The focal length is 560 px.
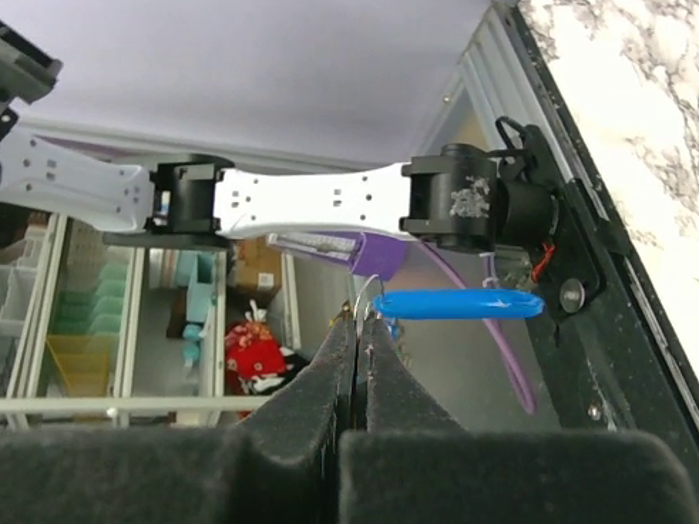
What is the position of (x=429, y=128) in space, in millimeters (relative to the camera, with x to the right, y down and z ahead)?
(117, -194, 808)

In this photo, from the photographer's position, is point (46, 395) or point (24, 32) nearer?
point (24, 32)

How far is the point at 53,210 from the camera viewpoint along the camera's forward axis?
1.585ft

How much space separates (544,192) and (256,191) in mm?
266

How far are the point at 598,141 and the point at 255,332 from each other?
1.837 m

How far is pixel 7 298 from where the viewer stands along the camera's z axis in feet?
6.915

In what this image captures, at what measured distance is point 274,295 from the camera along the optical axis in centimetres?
242.1

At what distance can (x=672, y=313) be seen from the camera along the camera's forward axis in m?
0.392

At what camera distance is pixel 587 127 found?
49.1 centimetres

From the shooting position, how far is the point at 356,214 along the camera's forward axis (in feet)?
1.586

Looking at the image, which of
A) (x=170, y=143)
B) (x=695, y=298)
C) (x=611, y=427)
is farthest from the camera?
(x=170, y=143)

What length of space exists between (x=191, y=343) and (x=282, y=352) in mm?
540

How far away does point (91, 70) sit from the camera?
0.678 metres

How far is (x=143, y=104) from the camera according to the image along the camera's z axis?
28.62 inches

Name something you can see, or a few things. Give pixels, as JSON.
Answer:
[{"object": "thin silvery keyring", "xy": [360, 295]}]

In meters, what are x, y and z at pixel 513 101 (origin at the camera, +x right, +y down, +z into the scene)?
(0.182, -0.178, 0.607)

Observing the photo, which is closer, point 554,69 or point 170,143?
point 554,69

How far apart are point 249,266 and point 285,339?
0.369 meters
